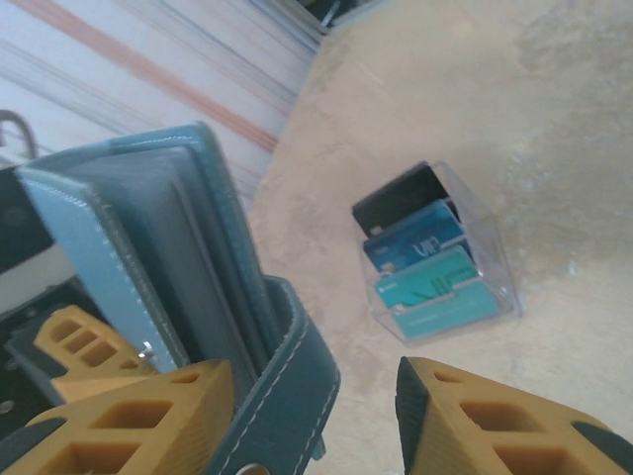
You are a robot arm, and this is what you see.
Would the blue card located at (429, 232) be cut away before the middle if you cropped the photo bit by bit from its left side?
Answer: no
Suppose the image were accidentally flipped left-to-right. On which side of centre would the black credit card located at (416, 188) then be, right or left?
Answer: left
